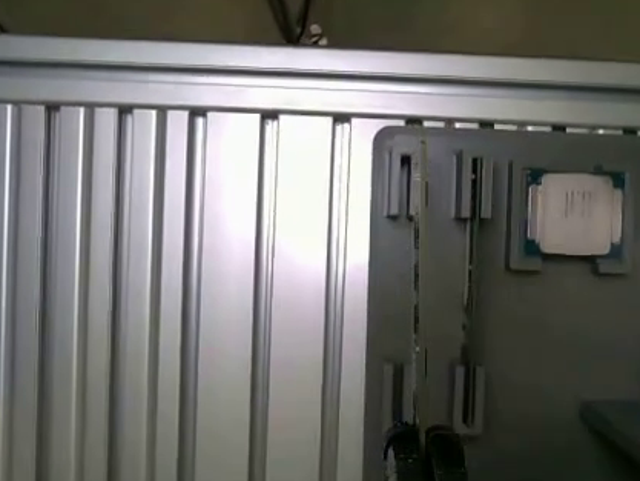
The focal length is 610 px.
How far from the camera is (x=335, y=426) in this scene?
330mm

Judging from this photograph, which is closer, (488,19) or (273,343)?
(273,343)

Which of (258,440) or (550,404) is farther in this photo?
(258,440)

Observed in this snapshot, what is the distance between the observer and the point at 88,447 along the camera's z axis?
336 mm

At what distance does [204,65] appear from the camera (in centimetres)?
33.7

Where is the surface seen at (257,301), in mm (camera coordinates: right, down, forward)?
(-34, 34, 334)

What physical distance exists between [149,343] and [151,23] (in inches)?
39.43

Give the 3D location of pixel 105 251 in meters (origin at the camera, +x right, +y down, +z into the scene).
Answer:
(-0.116, 0.006, 0.338)

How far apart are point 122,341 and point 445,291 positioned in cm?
17.8

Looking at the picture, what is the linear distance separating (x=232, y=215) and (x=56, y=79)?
12.1cm

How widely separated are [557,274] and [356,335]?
0.371 ft

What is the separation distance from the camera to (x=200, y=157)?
34.0 cm

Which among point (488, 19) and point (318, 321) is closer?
point (318, 321)

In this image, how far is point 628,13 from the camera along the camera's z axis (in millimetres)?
1148

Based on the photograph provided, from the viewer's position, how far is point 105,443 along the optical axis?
1.100 ft

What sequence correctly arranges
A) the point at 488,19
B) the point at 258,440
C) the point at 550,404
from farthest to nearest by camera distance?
the point at 488,19 > the point at 258,440 > the point at 550,404

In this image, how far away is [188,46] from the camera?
1.107 feet

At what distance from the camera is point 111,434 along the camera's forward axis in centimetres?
33.6

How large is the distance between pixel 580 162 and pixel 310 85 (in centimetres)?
15.1

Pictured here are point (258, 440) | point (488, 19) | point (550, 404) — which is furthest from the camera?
point (488, 19)

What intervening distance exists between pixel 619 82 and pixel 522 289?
0.127 m

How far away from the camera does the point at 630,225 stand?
0.989 ft

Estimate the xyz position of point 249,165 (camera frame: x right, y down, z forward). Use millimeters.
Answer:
(-38, -41, 336)
